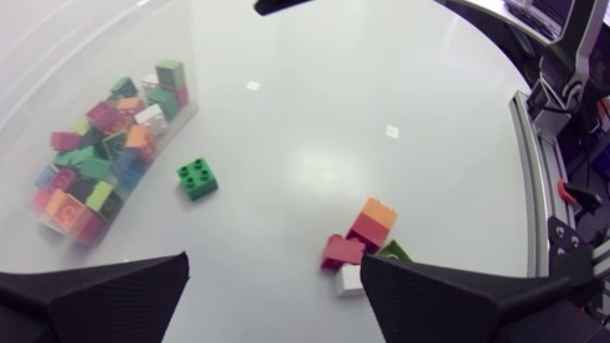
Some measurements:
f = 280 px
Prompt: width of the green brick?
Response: About 1.3 in

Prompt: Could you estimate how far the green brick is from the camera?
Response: About 10.7 in

